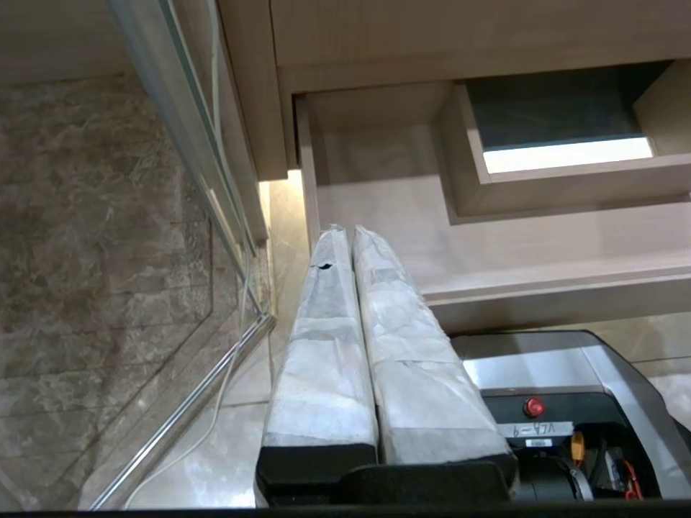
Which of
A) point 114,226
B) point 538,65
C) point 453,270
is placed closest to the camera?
point 538,65

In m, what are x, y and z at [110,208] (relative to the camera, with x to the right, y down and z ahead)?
(-0.554, -0.117, 1.044)

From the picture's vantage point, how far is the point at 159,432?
0.868m

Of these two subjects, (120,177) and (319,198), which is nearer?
(319,198)

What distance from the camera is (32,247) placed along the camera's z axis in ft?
3.261

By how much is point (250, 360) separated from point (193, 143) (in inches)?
24.25

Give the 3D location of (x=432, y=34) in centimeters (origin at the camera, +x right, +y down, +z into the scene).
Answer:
(11.3, -29.5, 62.3)

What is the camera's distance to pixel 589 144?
2.984 feet

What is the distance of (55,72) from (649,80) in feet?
4.475

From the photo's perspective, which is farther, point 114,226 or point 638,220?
point 114,226

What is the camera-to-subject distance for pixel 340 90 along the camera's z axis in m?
0.744

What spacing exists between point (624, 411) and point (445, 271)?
34.4 cm

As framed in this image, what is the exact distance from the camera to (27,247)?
39.16 inches

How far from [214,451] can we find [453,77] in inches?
31.28

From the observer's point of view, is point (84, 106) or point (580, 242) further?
point (84, 106)

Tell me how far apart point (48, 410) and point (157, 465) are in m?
0.250

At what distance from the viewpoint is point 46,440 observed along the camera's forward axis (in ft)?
2.799

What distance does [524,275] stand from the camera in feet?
2.613

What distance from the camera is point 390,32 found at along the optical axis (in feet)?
1.994

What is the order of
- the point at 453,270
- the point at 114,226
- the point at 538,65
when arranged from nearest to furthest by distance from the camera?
the point at 538,65 < the point at 453,270 < the point at 114,226

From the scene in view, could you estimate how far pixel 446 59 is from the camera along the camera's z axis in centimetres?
67.2

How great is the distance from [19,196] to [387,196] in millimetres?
877

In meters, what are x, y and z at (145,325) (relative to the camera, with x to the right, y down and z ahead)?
(-0.427, 0.142, 0.949)
